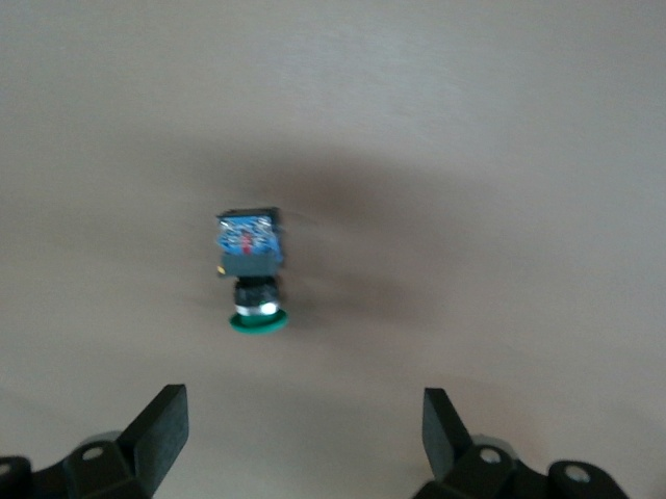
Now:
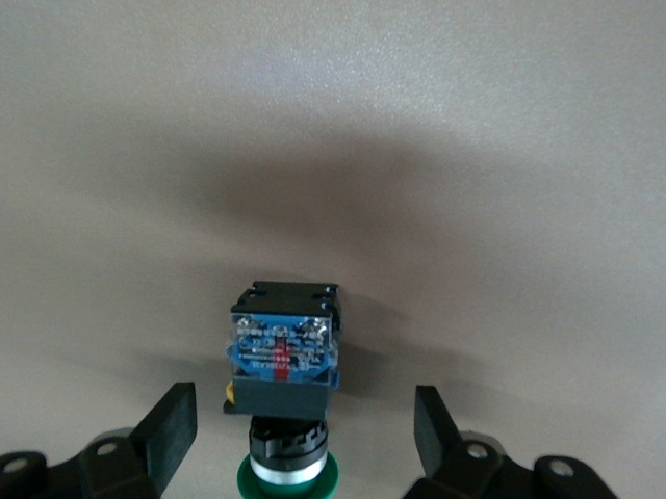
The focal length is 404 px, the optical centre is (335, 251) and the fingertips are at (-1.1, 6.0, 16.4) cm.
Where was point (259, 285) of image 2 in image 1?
[233, 210]
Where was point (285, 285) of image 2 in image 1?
[247, 209]
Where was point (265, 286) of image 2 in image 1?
[236, 210]
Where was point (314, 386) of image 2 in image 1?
[265, 256]
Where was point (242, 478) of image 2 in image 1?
[233, 320]
